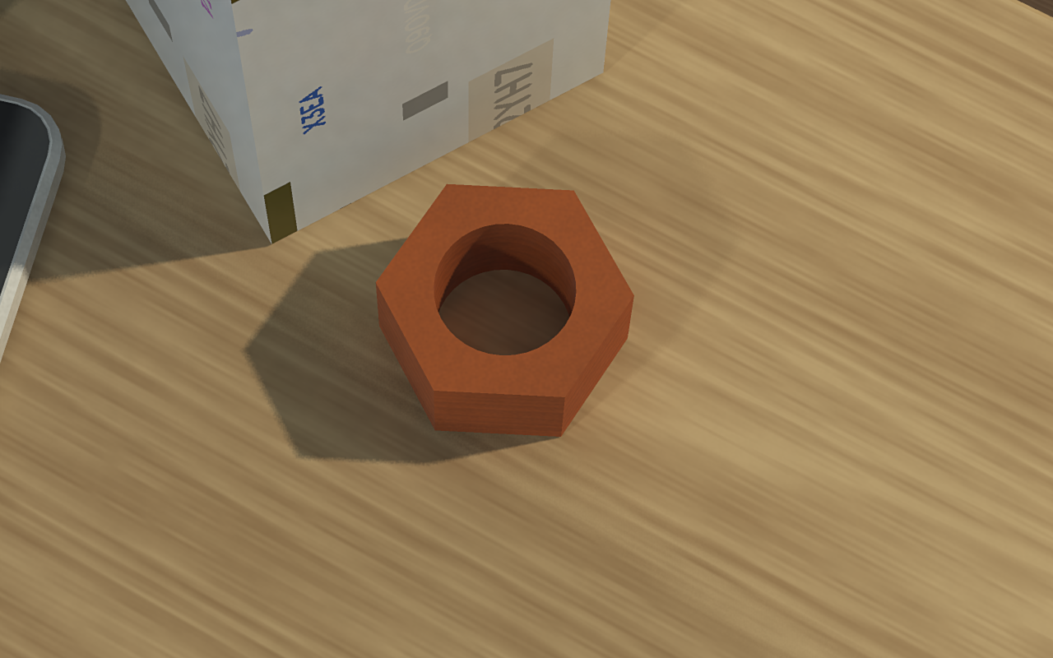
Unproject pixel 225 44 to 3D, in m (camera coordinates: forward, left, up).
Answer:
(0.422, 0.047, 0.045)

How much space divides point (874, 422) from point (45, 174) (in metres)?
0.154

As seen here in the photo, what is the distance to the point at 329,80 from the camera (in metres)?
0.439

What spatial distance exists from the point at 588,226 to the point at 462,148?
3.9 cm

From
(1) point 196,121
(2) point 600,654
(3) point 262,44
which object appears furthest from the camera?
(1) point 196,121

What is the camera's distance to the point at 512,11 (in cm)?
45.4

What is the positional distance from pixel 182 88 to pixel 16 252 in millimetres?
44

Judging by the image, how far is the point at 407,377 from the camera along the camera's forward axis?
47.4cm

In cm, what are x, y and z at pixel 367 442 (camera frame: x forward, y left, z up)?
(47.0, 2.8, -2.0)

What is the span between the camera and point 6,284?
0.471 m

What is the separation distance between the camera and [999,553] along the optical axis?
465mm

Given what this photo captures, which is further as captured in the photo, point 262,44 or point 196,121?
point 196,121

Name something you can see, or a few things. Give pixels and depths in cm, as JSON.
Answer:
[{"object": "nut", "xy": [516, 243], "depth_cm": 47.1}]

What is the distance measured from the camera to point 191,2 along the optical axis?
433 millimetres

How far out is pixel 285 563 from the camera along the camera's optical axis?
1.515ft

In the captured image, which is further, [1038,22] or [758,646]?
[1038,22]

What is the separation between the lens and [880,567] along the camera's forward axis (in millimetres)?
464

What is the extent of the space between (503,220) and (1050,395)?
4.04 inches
